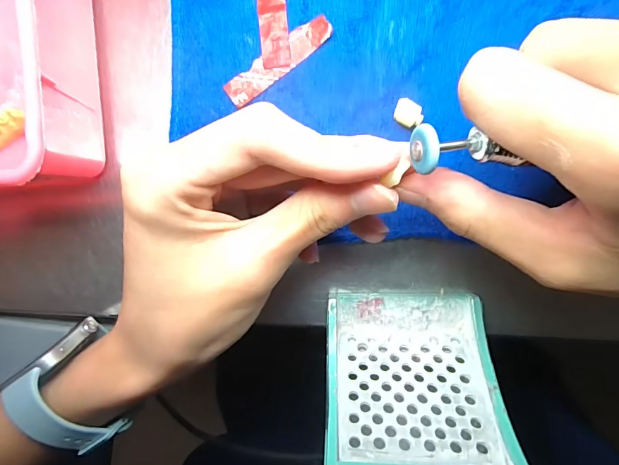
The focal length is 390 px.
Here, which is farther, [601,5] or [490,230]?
[601,5]

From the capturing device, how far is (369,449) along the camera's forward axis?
155mm

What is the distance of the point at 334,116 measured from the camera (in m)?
0.202

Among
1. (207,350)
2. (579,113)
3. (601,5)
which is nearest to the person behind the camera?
(579,113)

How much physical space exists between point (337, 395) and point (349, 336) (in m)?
0.033

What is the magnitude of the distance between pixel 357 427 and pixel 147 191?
0.124 meters

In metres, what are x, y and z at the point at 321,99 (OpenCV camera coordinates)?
(0.005, -0.065, 0.202)

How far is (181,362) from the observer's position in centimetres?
15.7

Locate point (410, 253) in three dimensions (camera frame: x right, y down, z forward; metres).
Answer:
(0.051, 0.012, 0.204)

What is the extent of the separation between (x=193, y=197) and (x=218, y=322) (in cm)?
5.0

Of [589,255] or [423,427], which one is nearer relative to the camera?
[589,255]

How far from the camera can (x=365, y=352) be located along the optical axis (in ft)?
0.618

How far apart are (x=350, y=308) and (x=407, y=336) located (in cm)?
3.1

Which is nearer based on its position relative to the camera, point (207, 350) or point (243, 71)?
point (207, 350)

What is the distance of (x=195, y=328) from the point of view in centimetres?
14.8

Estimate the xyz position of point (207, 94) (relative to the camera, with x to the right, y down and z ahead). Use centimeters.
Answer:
(-5.4, -7.0, 20.7)

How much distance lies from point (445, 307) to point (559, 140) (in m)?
0.109

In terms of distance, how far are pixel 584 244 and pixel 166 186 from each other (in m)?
0.133

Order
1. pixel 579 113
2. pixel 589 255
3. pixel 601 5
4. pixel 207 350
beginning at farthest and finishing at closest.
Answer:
pixel 601 5
pixel 207 350
pixel 589 255
pixel 579 113

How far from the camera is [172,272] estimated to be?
144mm

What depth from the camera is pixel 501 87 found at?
4.40 inches

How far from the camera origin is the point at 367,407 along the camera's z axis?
16.8 cm

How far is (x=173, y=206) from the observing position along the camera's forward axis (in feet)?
0.430
